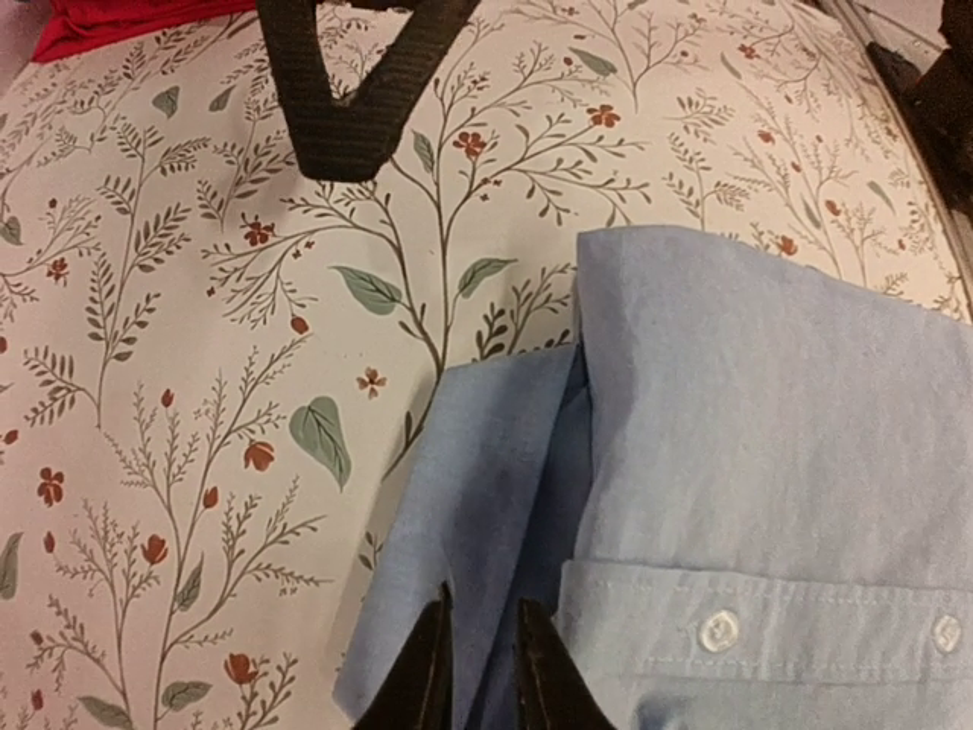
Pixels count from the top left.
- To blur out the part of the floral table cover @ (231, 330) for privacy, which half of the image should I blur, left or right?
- left
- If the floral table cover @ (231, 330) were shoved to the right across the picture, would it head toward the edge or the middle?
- the middle
